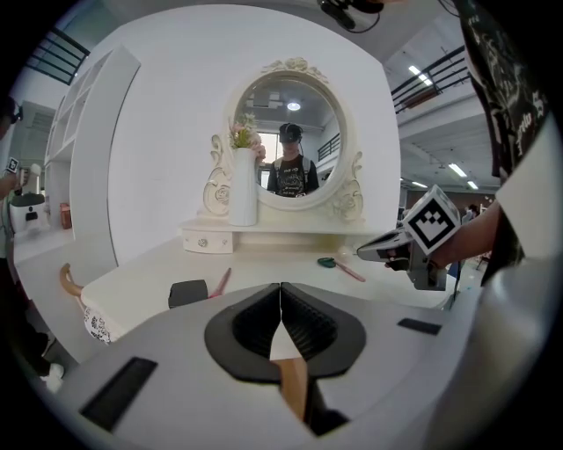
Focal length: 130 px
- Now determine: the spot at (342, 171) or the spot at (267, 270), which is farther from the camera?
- the spot at (342, 171)
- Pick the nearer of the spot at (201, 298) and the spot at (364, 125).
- the spot at (201, 298)
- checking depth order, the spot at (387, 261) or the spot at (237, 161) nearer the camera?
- the spot at (387, 261)
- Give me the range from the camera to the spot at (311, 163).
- 0.521 metres
